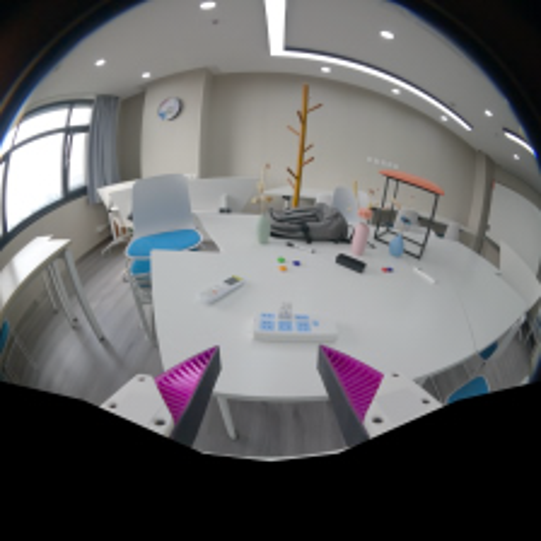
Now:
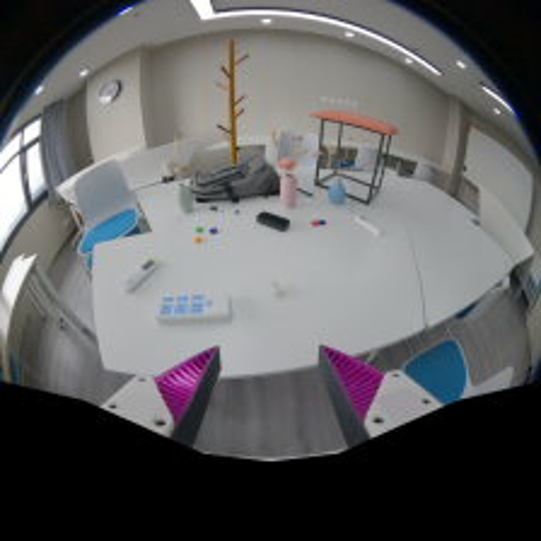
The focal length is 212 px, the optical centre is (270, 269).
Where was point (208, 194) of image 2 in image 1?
[284, 230]
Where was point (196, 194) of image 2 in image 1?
[272, 228]
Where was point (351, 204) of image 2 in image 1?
[406, 258]
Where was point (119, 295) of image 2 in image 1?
[194, 304]
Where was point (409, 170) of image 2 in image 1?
[440, 233]
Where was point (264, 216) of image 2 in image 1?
[343, 257]
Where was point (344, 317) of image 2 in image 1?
[424, 344]
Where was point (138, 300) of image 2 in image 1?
[222, 313]
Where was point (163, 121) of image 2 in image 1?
[217, 156]
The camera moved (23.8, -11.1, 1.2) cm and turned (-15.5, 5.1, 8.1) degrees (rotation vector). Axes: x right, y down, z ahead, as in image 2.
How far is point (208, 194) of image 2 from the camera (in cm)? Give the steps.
Match in image 1: (284, 230)
Lens distortion: too large to triangulate
Depth by eye ≈ 98.4 cm
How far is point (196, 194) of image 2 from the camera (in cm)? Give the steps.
Match in image 1: (272, 228)
Lens distortion: too large to triangulate
Depth by eye ≈ 98.9 cm
